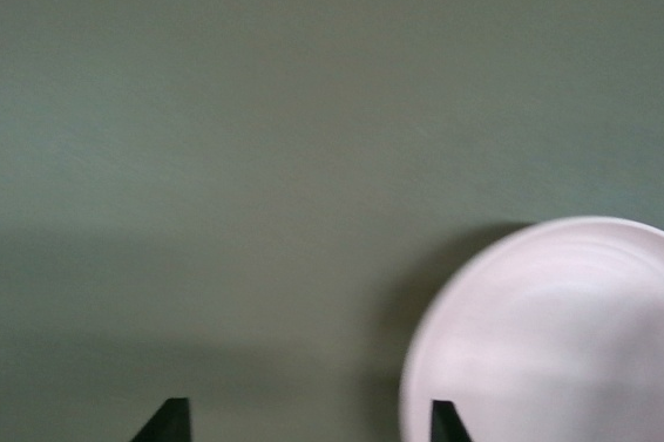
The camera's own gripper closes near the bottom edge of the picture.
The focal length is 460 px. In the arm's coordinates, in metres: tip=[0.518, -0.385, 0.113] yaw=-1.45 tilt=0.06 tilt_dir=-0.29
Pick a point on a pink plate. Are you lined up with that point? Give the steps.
Pink plate: at (564, 342)
Where the gripper would land: (317, 358)
Error right in the picture: about 0.141 m
Error up in the picture: about 0.008 m
Picture right, in the arm's axes = (cos(yaw), sin(yaw)) = (cos(-1.45), sin(-1.45)) = (0.121, -0.993)
Picture up, in the arm's axes = (-sin(yaw), cos(yaw)) = (0.993, 0.121)
Move = error right * picture right + error up * picture up = 0.141 * (0.121, -0.993) + 0.008 * (0.993, 0.121) = (0.025, -0.139) m
Goal = tip + move = (0.518, -0.385) + (0.025, -0.139) = (0.543, -0.524) m
Length of the move = sqrt(0.025^2 + (-0.139)^2) = 0.141 m
Lined up (within 0.02 m)? 0.141 >= 0.02, so no
